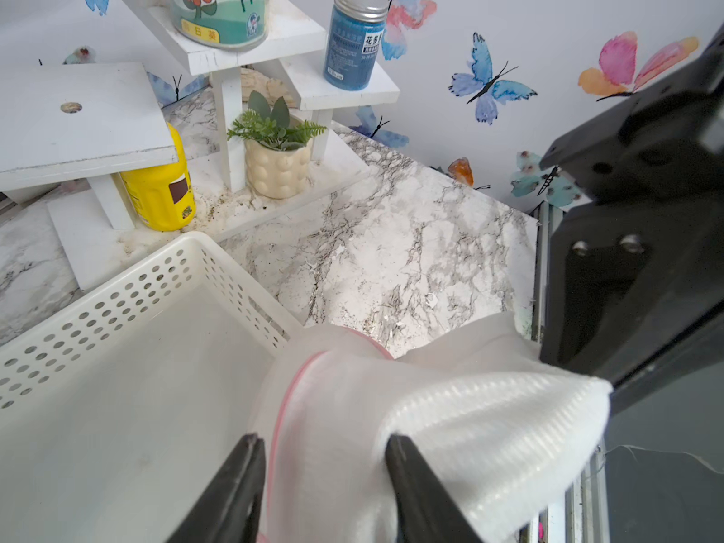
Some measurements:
<question>Camera view: the white perforated basket @ [148, 283] left or right of the gripper?
[A] right [B] left</question>
<answer>[B] left</answer>
<question>Along the gripper's forward direction, how far do the fingertips have left to the white perforated basket @ [148, 283]?
[A] 0.223 metres [B] 0.410 metres</question>
<answer>[A] 0.223 metres</answer>
